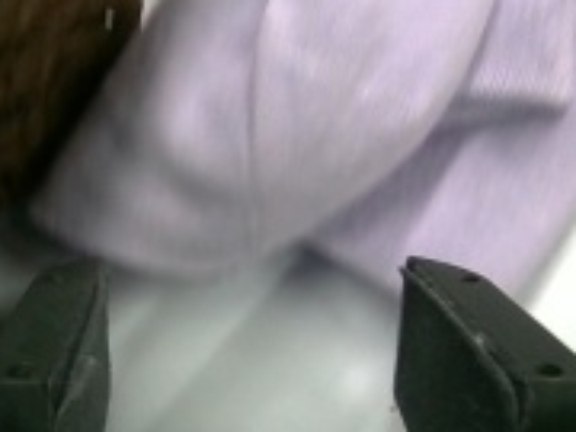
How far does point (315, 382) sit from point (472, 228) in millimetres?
37

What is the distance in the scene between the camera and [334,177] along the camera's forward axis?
10.4 centimetres

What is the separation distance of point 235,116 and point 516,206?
5.1cm

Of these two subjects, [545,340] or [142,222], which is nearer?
[545,340]

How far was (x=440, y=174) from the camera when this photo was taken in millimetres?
121

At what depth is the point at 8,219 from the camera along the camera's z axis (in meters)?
0.12

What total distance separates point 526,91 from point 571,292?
45 mm

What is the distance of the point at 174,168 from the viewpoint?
0.10 m

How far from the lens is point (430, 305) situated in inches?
3.41

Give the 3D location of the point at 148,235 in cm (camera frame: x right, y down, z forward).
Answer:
(-2.2, 0.3, 10.8)

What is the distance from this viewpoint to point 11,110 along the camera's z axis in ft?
0.35

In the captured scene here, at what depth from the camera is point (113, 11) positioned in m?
0.11

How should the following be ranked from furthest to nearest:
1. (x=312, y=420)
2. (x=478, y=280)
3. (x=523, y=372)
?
(x=312, y=420), (x=478, y=280), (x=523, y=372)

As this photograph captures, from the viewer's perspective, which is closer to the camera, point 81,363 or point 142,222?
point 81,363

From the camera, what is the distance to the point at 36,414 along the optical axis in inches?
2.46

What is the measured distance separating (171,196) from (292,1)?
0.03 meters

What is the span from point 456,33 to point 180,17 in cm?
3.9

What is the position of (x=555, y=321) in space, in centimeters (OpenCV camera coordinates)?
(4.8, 1.9, 13.2)

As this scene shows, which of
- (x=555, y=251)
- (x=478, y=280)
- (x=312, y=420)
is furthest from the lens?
(x=555, y=251)

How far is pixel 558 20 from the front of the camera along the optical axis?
0.360ft

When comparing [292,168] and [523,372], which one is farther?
[292,168]

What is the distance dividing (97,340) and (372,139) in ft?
0.16

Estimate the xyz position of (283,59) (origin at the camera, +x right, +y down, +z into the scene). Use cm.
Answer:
(-0.1, -2.1, 9.8)
